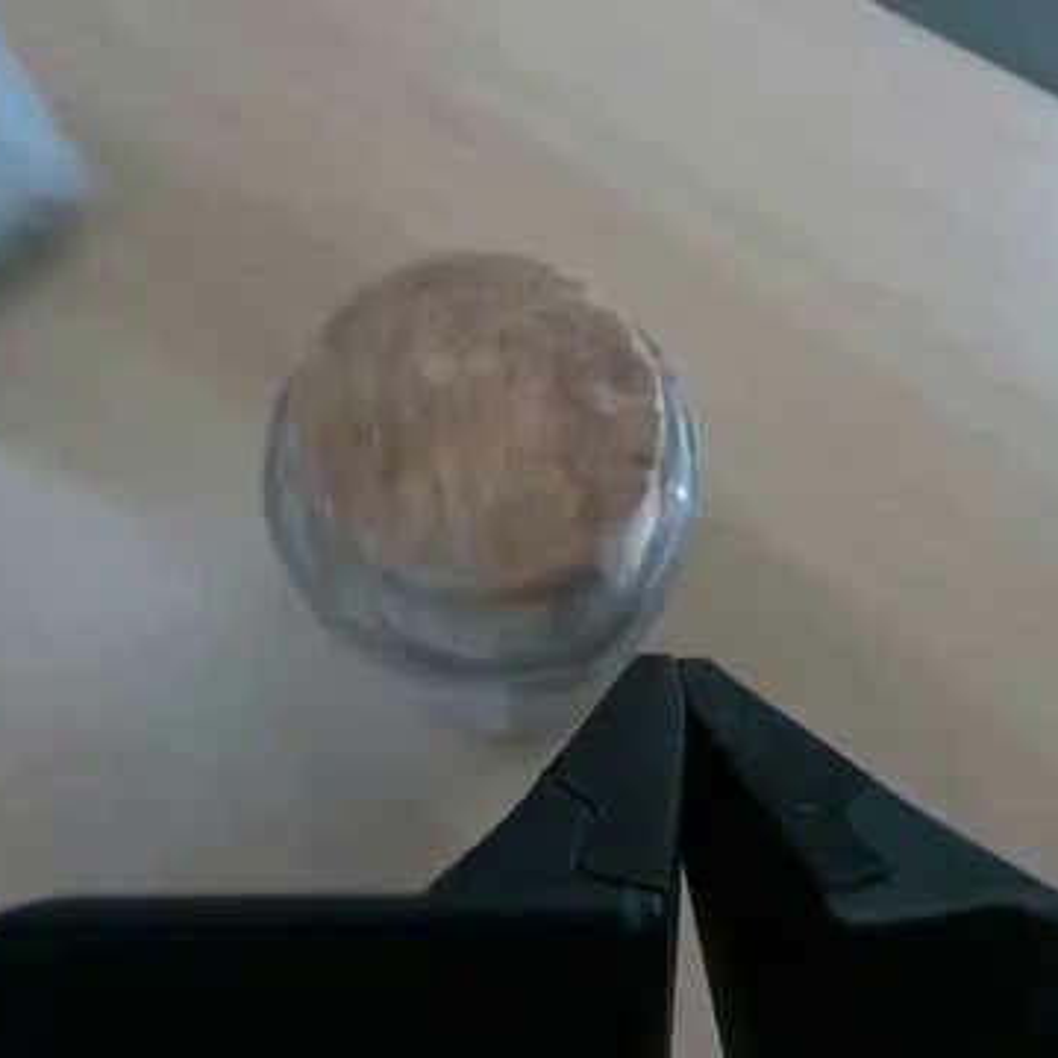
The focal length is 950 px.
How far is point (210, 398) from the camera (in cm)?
13.5
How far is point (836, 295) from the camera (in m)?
0.144
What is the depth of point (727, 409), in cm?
13.8
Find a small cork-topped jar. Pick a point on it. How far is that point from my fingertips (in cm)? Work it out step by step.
Where the fingertips would meet: at (677, 696), depth ≈ 10.9 cm
Small cork-topped jar: at (483, 486), depth ≈ 9.5 cm
Ahead = object depth − fingertip depth = 9.5 − 10.9 = -1.4 cm
Right of the fingertips ≈ -2.1 cm
Down from the fingertips ≈ -2.3 cm
Distance = √(ahead² + right² + down²) = √((-1.4)² + (-2.1)² + (-2.3)²) = 3.4 cm
